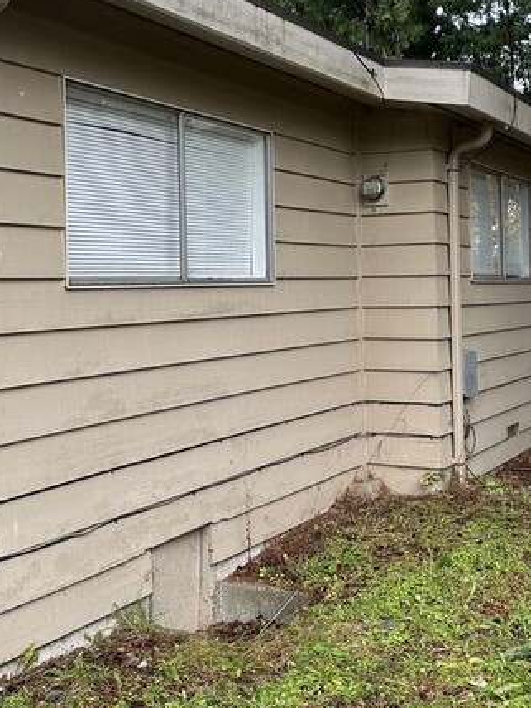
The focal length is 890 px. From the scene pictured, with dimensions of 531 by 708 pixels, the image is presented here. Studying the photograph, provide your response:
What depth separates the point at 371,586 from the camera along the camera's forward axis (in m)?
4.17

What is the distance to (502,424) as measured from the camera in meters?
6.73

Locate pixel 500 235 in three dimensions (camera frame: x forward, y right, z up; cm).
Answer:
(679, 185, 93)

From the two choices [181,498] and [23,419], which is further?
[181,498]

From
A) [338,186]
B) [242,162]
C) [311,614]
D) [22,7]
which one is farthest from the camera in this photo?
[338,186]

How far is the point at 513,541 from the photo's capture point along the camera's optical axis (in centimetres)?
461

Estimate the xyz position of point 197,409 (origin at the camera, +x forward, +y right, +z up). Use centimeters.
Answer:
(430, -31, -25)

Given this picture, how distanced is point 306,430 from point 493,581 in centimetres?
153

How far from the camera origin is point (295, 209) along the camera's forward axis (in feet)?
16.5

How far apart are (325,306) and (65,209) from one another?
224 cm

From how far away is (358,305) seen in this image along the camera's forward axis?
19.0 ft

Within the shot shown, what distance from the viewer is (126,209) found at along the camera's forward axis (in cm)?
382

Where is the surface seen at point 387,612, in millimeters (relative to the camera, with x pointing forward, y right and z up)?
(3801, 518, -1069)

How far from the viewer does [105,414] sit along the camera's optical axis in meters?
3.73

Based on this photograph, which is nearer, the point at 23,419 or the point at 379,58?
the point at 23,419

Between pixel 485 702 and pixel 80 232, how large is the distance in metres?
2.27

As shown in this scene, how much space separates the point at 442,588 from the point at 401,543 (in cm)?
71

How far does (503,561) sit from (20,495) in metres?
2.29

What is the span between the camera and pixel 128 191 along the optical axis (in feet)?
12.6

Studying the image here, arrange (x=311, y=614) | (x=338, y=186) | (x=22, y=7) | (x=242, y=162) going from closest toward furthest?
(x=22, y=7) → (x=311, y=614) → (x=242, y=162) → (x=338, y=186)

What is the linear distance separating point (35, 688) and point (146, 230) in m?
1.83

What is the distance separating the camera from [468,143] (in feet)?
18.4
